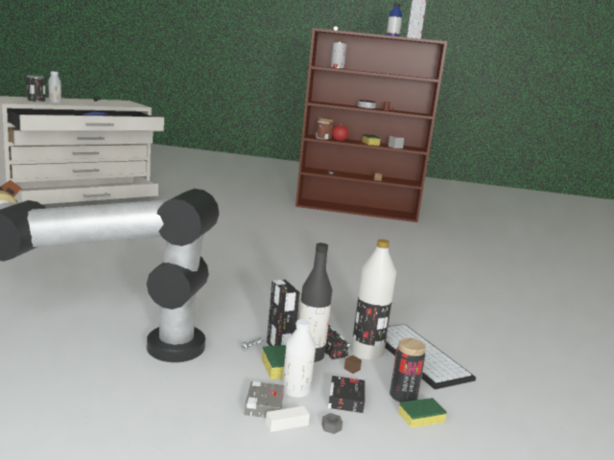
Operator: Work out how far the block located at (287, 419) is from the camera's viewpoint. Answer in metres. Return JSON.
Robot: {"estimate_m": 1.18}
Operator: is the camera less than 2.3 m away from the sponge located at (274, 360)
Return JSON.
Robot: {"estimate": true}
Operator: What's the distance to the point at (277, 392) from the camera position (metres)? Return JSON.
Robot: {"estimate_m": 1.26}
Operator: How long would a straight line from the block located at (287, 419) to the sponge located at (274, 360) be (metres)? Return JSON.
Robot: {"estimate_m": 0.21}
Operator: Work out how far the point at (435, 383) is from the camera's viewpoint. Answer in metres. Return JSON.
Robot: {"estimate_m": 1.39}
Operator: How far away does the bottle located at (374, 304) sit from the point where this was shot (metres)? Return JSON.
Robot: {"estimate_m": 1.46}
